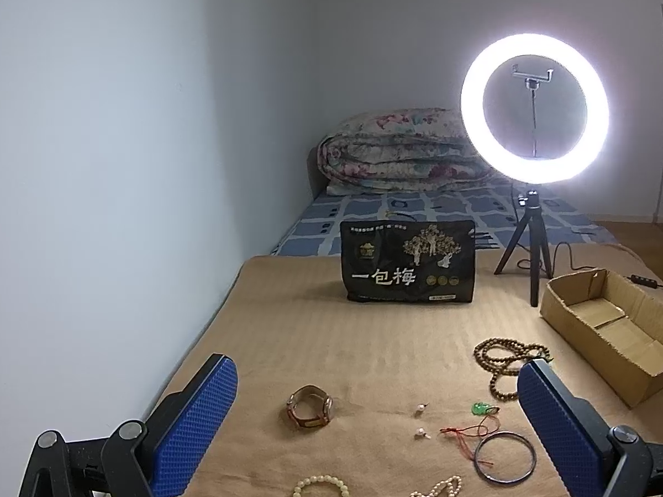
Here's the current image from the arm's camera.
- Which is further off, the watch at 310,391 or the black snack bag at 408,262?
Options: the black snack bag | the watch
- the black snack bag
- I'm about to grab the black snack bag at 408,262. How wide is it?
Options: 144 mm | 207 mm
- 144 mm
- Tell me the actual length of the black snack bag at 408,262.
Options: 145 mm | 89 mm | 383 mm | 235 mm
- 235 mm
- Camera distance of the tan blanket at 288,327?
Options: 564 mm | 155 mm | 366 mm | 238 mm
- 564 mm
- How long would a straight line from the black snack bag at 408,262 to the watch at 310,391 be?
Options: 285 mm | 473 mm
- 285 mm
